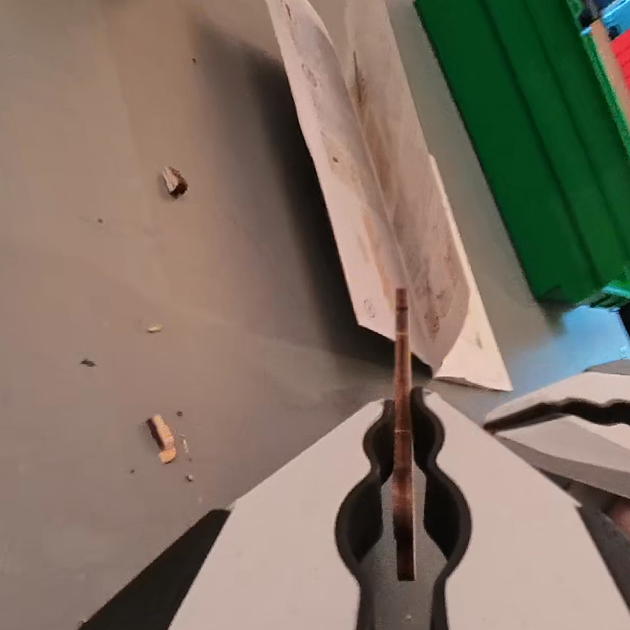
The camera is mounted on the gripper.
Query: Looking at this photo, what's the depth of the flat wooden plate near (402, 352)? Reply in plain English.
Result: It's about 156 mm away.
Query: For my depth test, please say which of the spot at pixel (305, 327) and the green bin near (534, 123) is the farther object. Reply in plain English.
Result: Looks like the green bin near (534, 123).
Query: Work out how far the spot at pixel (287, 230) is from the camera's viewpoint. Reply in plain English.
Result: The camera is 233 mm from the spot at pixel (287, 230).
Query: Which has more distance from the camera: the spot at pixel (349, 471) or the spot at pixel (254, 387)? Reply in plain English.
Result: The spot at pixel (254, 387) is further.
